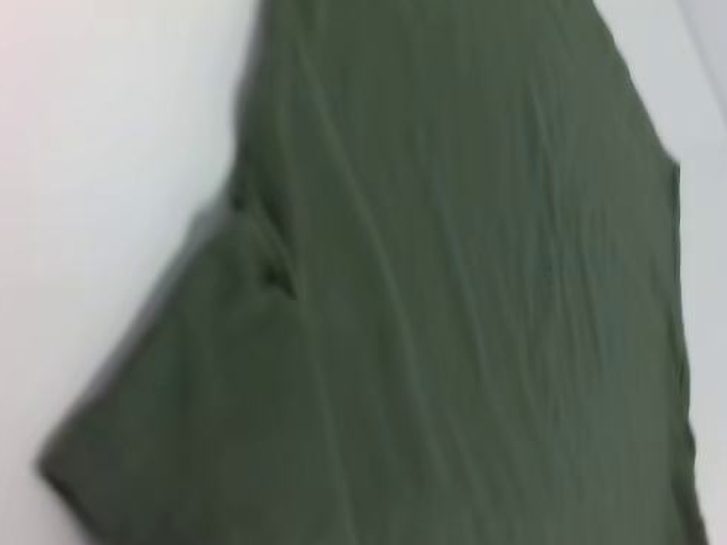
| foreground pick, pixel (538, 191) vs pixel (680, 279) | pixel (538, 191) |
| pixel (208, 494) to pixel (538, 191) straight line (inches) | 12.5 |
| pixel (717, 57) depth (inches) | 40.8 |
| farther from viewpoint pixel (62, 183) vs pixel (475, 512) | pixel (475, 512) |
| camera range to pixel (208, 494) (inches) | 9.0 |
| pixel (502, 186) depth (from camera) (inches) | 17.8 |
